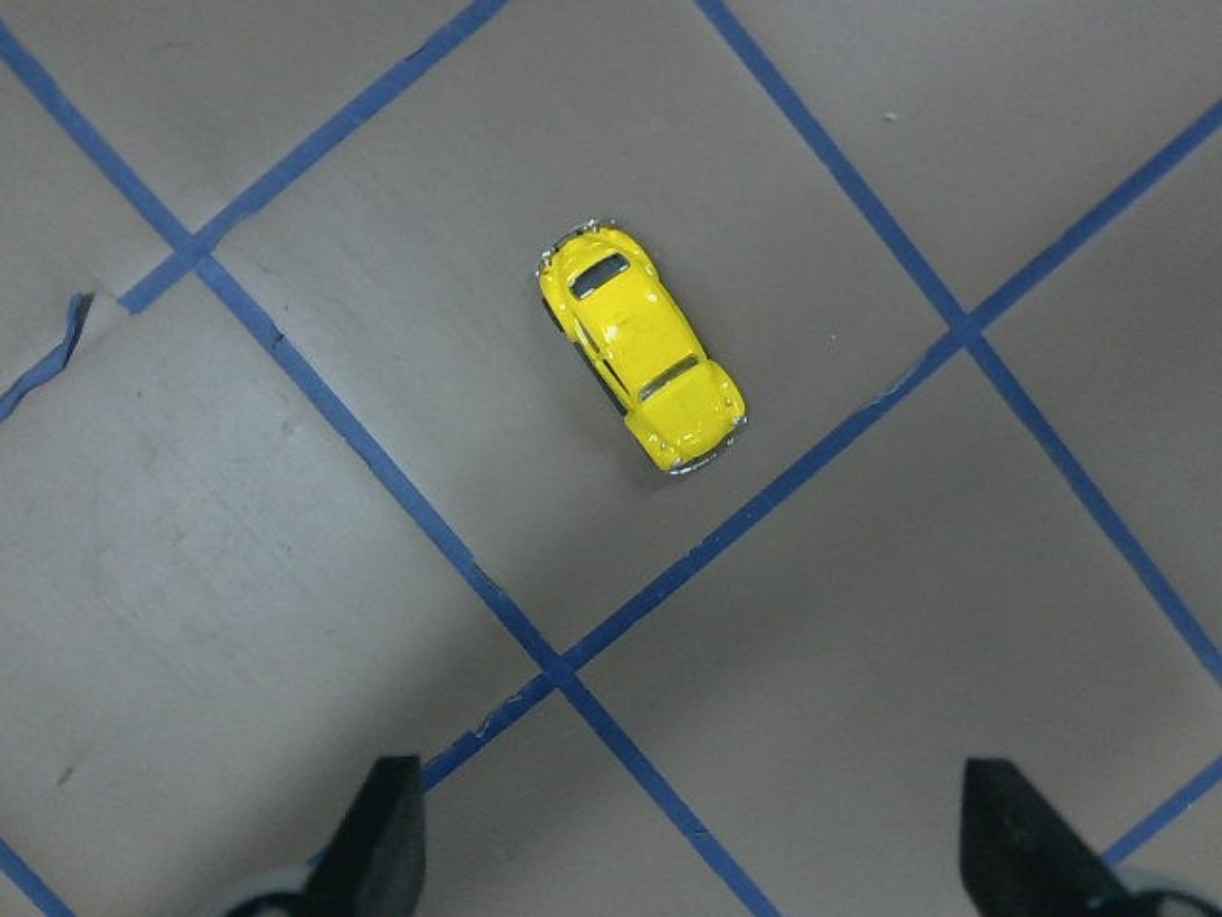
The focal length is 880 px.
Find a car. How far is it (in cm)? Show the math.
Position in the image: (640, 350)
Endpoints: (567, 236), (713, 453)
Size in pixels = √((713 - 567)² + (453 - 236)²) = 262 px
Physical size ≈ 10.8 cm
Depth = focal length · physical size / size in pixels = 880 · 10.8 / 262 = 36.3 cm
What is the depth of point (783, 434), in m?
0.384
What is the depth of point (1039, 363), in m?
0.387
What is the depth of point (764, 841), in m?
0.400
